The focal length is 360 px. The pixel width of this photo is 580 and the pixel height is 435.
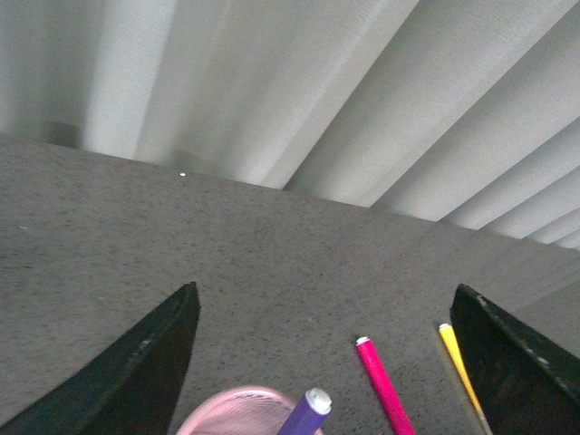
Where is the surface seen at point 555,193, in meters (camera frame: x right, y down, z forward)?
(0.530, -0.058, 0.717)

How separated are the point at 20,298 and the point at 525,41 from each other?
1.685ft

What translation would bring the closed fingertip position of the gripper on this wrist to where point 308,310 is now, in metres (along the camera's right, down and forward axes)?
(0.010, 0.070, 0.275)

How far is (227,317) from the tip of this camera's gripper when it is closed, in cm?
24.1

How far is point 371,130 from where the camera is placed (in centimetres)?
46.2

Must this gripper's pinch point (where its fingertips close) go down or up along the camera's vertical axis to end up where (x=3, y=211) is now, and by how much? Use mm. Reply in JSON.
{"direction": "up", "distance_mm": 30}

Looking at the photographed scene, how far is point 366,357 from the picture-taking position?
0.36 m

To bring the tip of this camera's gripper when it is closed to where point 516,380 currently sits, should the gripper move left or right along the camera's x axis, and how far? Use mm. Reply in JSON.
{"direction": "right", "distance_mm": 38}

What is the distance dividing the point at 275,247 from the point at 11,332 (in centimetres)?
24.5

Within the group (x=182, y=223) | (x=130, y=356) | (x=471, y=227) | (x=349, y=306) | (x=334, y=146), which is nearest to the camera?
(x=130, y=356)

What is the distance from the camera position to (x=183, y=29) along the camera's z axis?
287 mm

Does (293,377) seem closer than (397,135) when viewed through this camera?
Yes

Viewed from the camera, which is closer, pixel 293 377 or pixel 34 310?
pixel 34 310

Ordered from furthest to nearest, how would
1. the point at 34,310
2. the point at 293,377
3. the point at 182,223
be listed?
the point at 182,223, the point at 293,377, the point at 34,310

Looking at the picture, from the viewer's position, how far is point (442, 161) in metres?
0.56

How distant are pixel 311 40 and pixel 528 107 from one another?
335mm

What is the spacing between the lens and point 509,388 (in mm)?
77

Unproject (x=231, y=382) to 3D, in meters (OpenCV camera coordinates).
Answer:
(-0.047, 0.129, 0.289)

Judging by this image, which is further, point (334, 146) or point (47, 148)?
point (334, 146)

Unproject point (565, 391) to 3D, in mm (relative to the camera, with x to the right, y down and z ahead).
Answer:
(49, 30, 63)

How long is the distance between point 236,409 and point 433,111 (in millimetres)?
391

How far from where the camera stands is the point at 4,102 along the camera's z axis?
1.053ft

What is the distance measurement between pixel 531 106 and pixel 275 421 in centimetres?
51.1

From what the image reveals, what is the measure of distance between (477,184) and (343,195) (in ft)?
0.78

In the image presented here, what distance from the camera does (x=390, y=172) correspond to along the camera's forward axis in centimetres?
50.7

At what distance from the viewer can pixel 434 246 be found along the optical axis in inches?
23.64

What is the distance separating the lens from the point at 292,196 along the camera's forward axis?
1.599 ft
